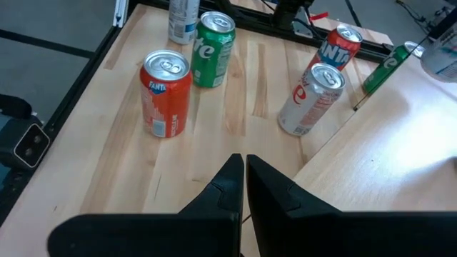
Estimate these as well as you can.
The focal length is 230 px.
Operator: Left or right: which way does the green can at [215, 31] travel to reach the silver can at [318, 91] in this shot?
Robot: Right.
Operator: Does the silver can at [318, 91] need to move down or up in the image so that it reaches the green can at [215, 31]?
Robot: Up.
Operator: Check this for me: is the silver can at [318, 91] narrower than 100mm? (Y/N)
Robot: Y.
